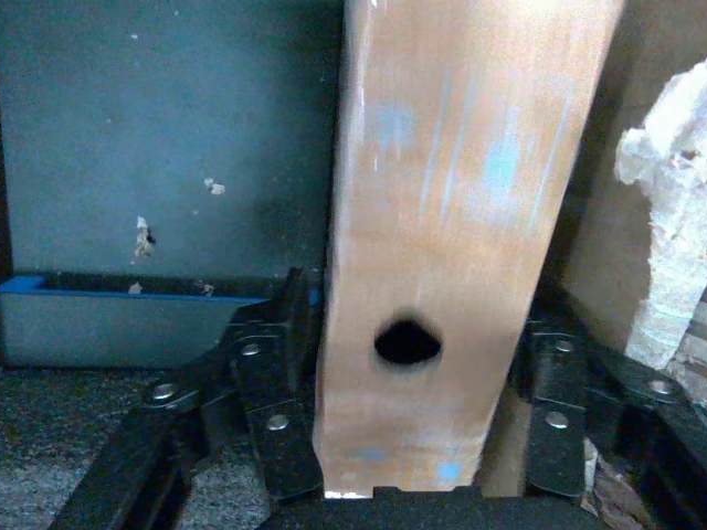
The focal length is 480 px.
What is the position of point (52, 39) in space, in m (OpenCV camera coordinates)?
(-0.125, -0.094, 0.204)

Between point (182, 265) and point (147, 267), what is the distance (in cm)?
1.6

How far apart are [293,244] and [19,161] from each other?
12.5 centimetres

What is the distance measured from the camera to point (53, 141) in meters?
0.214

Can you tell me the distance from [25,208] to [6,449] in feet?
0.341

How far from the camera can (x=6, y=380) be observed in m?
0.213

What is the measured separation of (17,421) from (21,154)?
0.372 ft

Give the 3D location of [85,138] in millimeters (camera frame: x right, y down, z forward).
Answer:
(-118, -56, 216)

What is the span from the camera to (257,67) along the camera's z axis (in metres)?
0.216

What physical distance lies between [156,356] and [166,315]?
0.82 inches

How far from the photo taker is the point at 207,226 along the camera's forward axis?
0.232 meters

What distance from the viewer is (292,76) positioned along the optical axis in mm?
219

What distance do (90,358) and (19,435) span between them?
0.149 feet

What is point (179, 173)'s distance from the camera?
22.4 cm

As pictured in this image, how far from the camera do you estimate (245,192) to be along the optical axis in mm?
231

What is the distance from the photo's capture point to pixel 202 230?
9.14 inches

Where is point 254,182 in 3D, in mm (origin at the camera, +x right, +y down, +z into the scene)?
(-47, -39, 230)

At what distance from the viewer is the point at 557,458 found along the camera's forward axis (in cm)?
8.1
